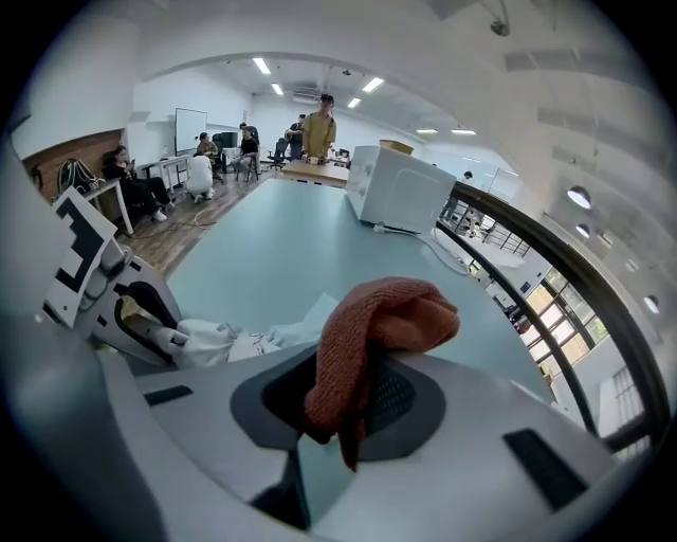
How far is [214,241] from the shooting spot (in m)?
0.31

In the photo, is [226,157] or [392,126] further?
[392,126]

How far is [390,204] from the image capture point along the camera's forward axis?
489 mm

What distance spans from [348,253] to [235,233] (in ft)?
0.94

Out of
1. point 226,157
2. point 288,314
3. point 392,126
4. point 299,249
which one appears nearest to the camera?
point 288,314

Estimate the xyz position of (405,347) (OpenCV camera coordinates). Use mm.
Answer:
(39, 50, 87)

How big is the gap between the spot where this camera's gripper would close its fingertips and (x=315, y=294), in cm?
16.7

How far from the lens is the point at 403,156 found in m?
0.39

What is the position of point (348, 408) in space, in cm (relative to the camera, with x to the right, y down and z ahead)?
(0.4, 7.9, 7.2)

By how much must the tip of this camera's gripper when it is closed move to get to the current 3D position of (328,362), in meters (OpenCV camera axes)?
(0.000, -0.004, -0.033)

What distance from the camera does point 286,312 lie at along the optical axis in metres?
0.23

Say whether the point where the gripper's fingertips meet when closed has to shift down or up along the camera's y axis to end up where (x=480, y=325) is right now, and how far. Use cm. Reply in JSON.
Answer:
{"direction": "down", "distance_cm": 8.6}

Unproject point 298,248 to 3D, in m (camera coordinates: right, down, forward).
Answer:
(-0.099, -0.041, 0.360)

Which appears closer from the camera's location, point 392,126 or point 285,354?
point 285,354

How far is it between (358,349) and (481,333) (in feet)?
1.23

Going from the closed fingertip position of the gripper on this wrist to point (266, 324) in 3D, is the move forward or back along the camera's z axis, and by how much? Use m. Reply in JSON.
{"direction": "forward", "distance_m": 0.100}

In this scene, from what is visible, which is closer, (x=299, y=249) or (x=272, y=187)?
(x=299, y=249)

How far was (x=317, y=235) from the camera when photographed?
42.2 cm

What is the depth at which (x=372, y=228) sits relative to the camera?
21.14 inches

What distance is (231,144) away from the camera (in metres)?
3.17

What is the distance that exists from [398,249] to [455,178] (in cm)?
32.6

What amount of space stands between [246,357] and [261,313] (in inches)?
4.32

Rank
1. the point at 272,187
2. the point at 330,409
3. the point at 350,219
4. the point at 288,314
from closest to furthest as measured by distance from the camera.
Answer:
the point at 330,409 → the point at 288,314 → the point at 350,219 → the point at 272,187

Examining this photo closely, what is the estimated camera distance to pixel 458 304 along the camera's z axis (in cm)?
33.2

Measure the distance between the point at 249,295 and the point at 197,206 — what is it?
305.0 centimetres

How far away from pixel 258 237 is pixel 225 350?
299mm

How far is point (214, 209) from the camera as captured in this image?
206.8 centimetres
